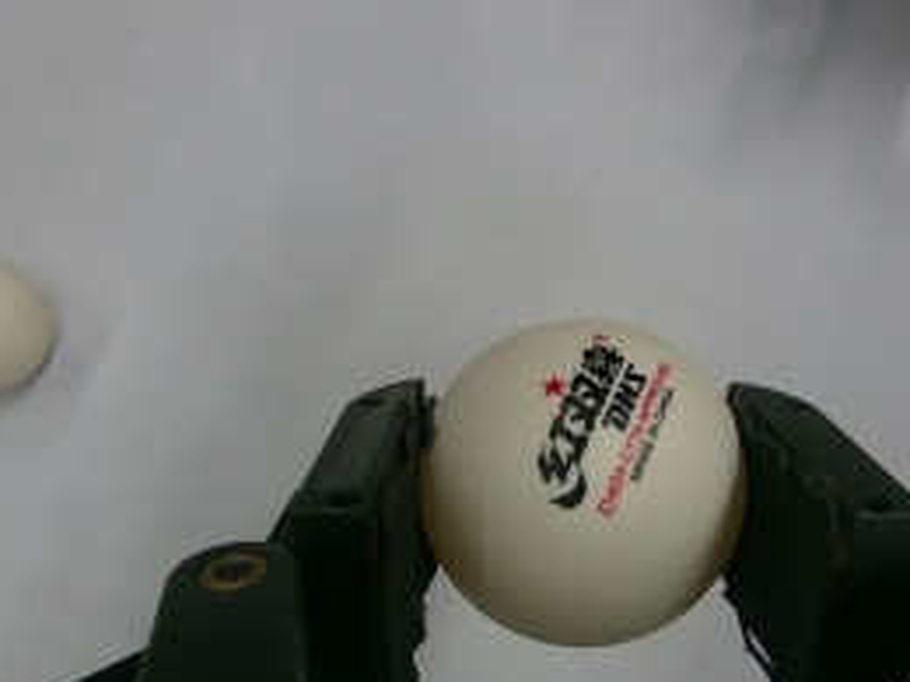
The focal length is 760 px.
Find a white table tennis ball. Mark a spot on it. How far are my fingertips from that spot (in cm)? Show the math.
Where the fingertips would meet: at (568, 470), depth ≈ 11.4 cm
White table tennis ball: at (582, 473), depth ≈ 7.5 cm
Forward = object depth − fingertip depth = 7.5 − 11.4 = -3.9 cm
Right of the fingertips ≈ -0.2 cm
Down from the fingertips ≈ -0.2 cm
Distance = √(forward² + right² + down²) = √((-3.9)² + (-0.2)² + (-0.2)²) = 3.9 cm
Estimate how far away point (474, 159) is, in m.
0.272
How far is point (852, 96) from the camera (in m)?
0.287
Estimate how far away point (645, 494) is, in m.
0.075
